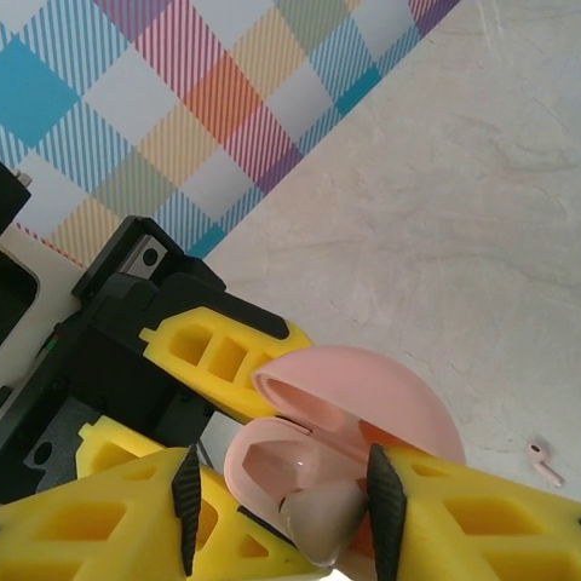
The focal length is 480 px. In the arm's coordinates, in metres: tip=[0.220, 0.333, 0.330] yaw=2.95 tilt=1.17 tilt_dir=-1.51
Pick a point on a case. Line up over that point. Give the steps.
Case: pixel (281, 466)
Going straight down, the gripper lands at: (303, 481)
Error right in the image ≈ -0.006 m
Error up in the image ≈ 0.005 m
Image right, in the arm's axes = (cos(yaw), sin(yaw)) = (cos(2.95), sin(2.95)) = (-0.982, 0.190)
Image up, in the arm's axes = (-sin(yaw), cos(yaw)) = (-0.190, -0.982)
Move = error right × image right + error up × image up = -0.006 × (-0.982, 0.190) + 0.005 × (-0.190, -0.982) = (0.005, -0.006) m
Goal = tip + move = (0.220, 0.333) + (0.005, -0.006) = (0.225, 0.327) m
Distance to move = √(0.005² + (-0.006)²) = 0.008 m
Lined up before the move (within 0.02 m)? 0.008 < 0.02, so yes
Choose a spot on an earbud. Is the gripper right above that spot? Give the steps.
Earbud: pixel (323, 527)
Going straight down, the gripper lands at: (303, 481)
Error right in the image ≈ 0.004 m
Error up in the image ≈ -0.009 m
Image right, in the arm's axes = (cos(yaw), sin(yaw)) = (cos(2.95), sin(2.95)) = (-0.982, 0.190)
Image up, in the arm's axes = (-sin(yaw), cos(yaw)) = (-0.190, -0.982)
Move = error right × image right + error up × image up = 0.004 × (-0.982, 0.190) + (-0.009) × (-0.190, -0.982) = (-0.002, 0.010) m
Goal = tip + move = (0.220, 0.333) + (-0.002, 0.010) = (0.218, 0.343) m
Distance to move = √((-0.002)² + 0.010²) = 0.010 m
Lined up (within 0.02 m)? 0.010 < 0.02, so yes
